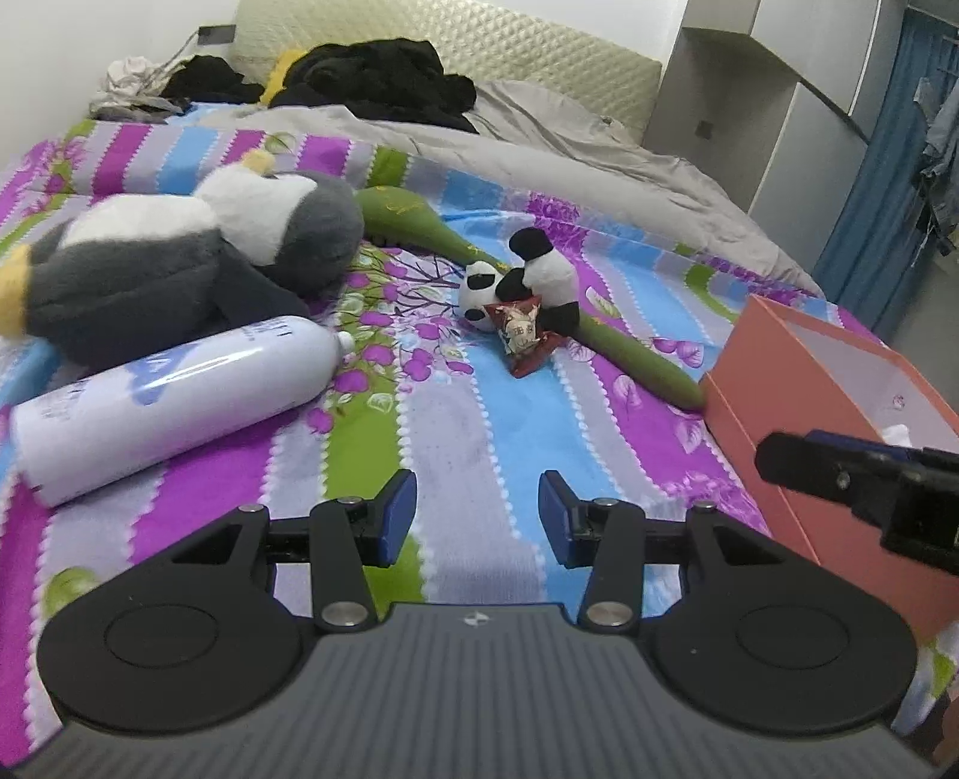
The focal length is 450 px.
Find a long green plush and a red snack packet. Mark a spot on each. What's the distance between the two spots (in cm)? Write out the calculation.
Long green plush: at (397, 217), depth ≈ 47.9 cm
Red snack packet: at (531, 344), depth ≈ 36.7 cm
Gap across the image ≈ 20.4 cm
Depth gap = 47.9 - 36.7 = 11.2 cm
Straight-line distance = √(gap across the image² + depth gap²) = √(20.4² + 11.2²) = 23.3 cm
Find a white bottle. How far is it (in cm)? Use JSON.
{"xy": [95, 431], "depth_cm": 16.9}
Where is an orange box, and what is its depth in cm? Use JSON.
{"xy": [790, 371], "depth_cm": 28.1}
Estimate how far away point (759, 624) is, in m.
0.05
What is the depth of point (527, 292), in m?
0.38
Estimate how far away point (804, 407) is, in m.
0.26
